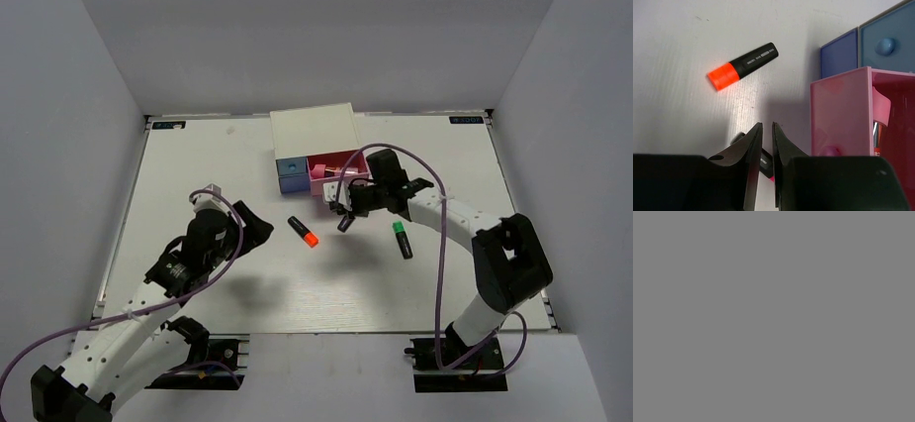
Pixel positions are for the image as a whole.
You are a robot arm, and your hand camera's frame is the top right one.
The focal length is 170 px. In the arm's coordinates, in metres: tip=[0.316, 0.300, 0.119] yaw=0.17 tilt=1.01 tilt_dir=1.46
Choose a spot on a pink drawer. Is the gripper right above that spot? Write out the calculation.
Pink drawer: pixel (839, 115)
Going straight down, the gripper lands at: (739, 123)
Offset right in the picture ≈ 0.059 m
Offset up in the picture ≈ 0.011 m
Picture right, in the arm's axes = (cos(yaw), sin(yaw)) = (cos(0.17), sin(0.17)) = (0.986, 0.169)
Picture up, in the arm's axes = (-sin(yaw), cos(yaw)) = (-0.169, 0.986)
Move = offset right × picture right + offset up × picture up = 0.059 × (0.986, 0.169) + 0.011 × (-0.169, 0.986) = (0.056, 0.021) m
New position = tip + move = (0.316, 0.300) + (0.056, 0.021) = (0.372, 0.321) m
Length of the move = √(0.056² + 0.021²) = 0.060 m
Lined up (within 0.02 m)? 0.060 ≥ 0.02, so no
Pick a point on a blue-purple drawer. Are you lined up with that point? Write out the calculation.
Blue-purple drawer: pixel (838, 53)
Going straight down, the gripper lands at: (739, 123)
Offset right in the picture ≈ 0.136 m
Offset up in the picture ≈ 0.108 m
Picture right, in the arm's axes = (cos(yaw), sin(yaw)) = (cos(0.17), sin(0.17)) = (0.986, 0.169)
Picture up, in the arm's axes = (-sin(yaw), cos(yaw)) = (-0.169, 0.986)
Move = offset right × picture right + offset up × picture up = 0.136 × (0.986, 0.169) + 0.108 × (-0.169, 0.986) = (0.116, 0.129) m
New position = tip + move = (0.316, 0.300) + (0.116, 0.129) = (0.432, 0.429) m
Length of the move = √(0.116² + 0.129²) = 0.173 m
Lined up (within 0.02 m)? 0.173 ≥ 0.02, so no
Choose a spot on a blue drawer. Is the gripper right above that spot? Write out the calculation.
Blue drawer: pixel (886, 45)
Going straight down, the gripper lands at: (739, 123)
Offset right in the picture ≈ 0.127 m
Offset up in the picture ≈ 0.088 m
Picture right, in the arm's axes = (cos(yaw), sin(yaw)) = (cos(0.17), sin(0.17)) = (0.986, 0.169)
Picture up, in the arm's axes = (-sin(yaw), cos(yaw)) = (-0.169, 0.986)
Move = offset right × picture right + offset up × picture up = 0.127 × (0.986, 0.169) + 0.088 × (-0.169, 0.986) = (0.110, 0.108) m
New position = tip + move = (0.316, 0.300) + (0.110, 0.108) = (0.426, 0.408) m
Length of the move = √(0.110² + 0.108²) = 0.154 m
Lined up (within 0.02 m)? 0.154 ≥ 0.02, so no
